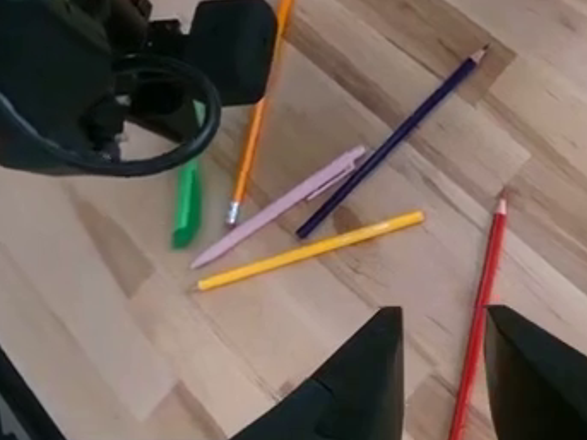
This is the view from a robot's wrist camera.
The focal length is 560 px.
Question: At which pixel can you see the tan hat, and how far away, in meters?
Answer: not in frame

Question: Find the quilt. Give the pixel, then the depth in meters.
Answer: can't see any quilt

Question: How far is the dark pencil at pixel (391, 139) from me, looking through this camera (meters)? No need to be exact. Digits only.
Answer: 0.35

